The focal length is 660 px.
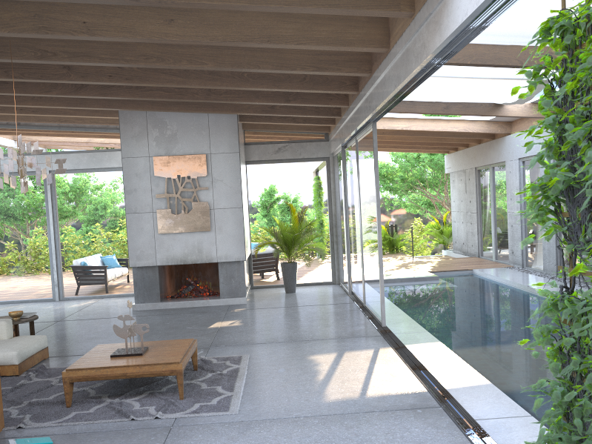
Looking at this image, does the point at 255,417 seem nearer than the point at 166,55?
Yes

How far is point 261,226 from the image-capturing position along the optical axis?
45.4 feet

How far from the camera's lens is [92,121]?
13107 mm

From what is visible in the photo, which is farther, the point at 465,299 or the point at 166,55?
the point at 465,299

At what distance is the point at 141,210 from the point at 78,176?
9.28ft

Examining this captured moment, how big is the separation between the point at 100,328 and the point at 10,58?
424 centimetres

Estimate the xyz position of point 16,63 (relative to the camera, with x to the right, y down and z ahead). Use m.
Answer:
(-3.56, -2.02, 8.58)

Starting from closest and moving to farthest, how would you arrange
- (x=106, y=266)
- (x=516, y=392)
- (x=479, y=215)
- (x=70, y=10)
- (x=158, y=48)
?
(x=516, y=392) < (x=70, y=10) < (x=158, y=48) < (x=106, y=266) < (x=479, y=215)

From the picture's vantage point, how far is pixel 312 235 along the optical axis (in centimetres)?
1246

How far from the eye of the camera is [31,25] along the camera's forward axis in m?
6.27

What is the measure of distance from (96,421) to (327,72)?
14.6 ft

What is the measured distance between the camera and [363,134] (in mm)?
9662

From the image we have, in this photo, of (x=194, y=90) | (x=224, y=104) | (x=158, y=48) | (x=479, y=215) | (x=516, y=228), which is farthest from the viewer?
(x=479, y=215)

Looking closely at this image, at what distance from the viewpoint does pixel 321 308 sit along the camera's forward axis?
10.6 meters

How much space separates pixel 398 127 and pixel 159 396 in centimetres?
1056

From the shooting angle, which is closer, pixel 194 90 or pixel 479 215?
pixel 194 90

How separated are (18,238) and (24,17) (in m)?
8.37

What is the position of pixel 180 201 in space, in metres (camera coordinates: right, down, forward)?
(-2.02, -0.35, 11.59)

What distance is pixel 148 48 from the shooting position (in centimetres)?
747

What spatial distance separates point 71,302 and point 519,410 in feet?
34.3

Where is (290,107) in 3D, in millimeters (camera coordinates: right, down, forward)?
(-96, -1912, 11046)

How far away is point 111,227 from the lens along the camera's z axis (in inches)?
541

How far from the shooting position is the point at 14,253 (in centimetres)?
1369
